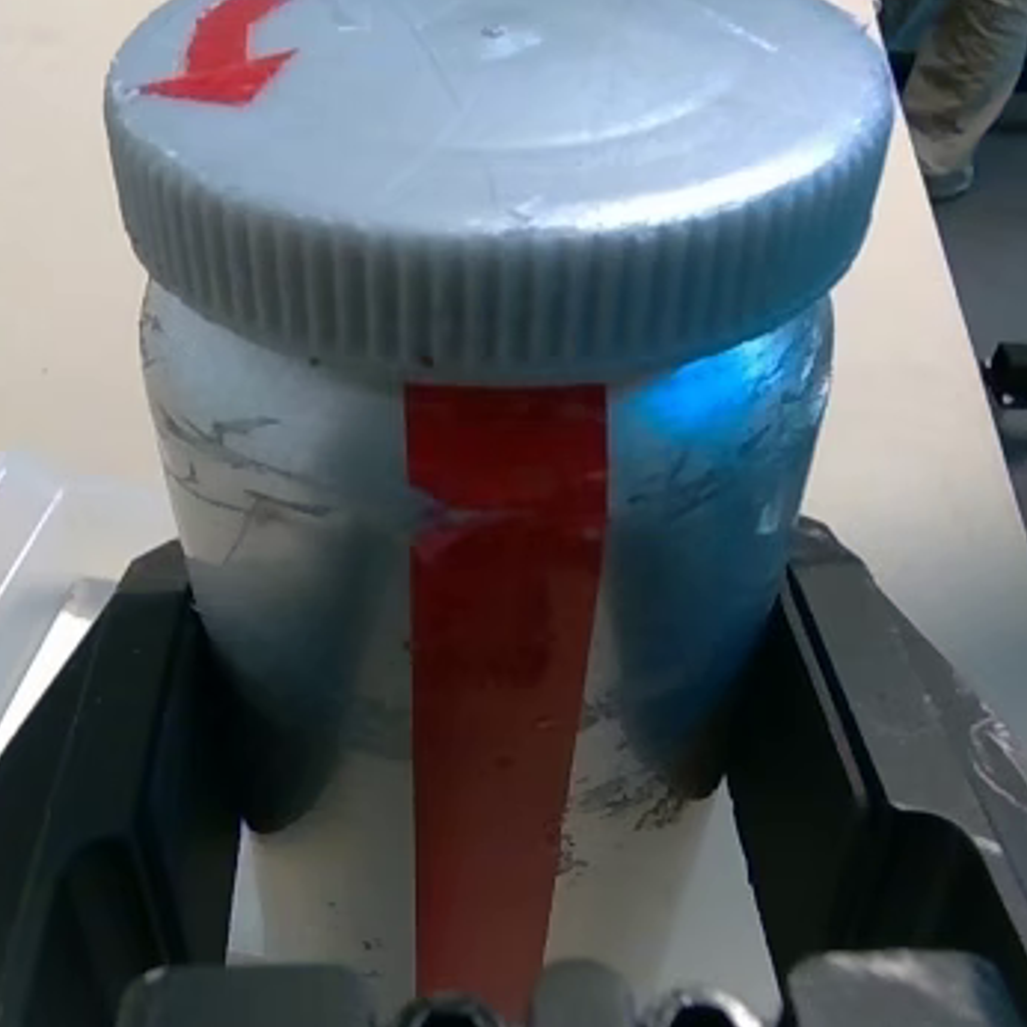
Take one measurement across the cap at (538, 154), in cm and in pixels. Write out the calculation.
Real size ≈ 4.7 cm
Endpoints: (114, 154), (883, 154)
Size in the image = 883 - 114 = 769 px
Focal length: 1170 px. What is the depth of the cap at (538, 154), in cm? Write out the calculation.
Distance from the camera = focal length * real size / size in the image = 1170 * 4.7 / 769 = 7.2 cm
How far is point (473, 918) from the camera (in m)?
0.103
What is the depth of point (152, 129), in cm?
7.2
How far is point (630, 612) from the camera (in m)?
0.082
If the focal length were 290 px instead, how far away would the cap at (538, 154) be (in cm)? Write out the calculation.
Distance from the camera = focal length * real size / size in the image = 290 * 4.7 / 769 = 1.8 cm
